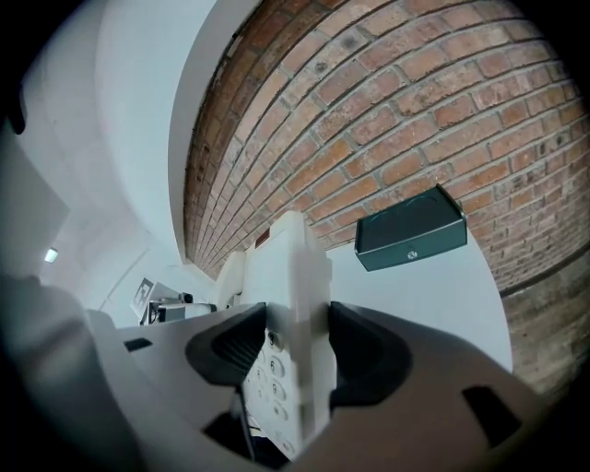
depth at the black box	24.3 centimetres
the spot at pixel (x=383, y=158) or the spot at pixel (x=222, y=135) in front	the spot at pixel (x=383, y=158)
